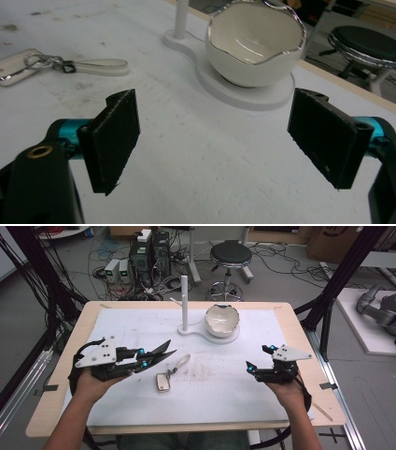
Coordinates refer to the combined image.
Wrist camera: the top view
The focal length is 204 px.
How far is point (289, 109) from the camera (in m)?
0.305
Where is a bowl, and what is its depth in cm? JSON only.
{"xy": [254, 44], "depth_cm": 33.0}
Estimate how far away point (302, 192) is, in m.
0.216
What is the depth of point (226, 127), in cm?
26.3
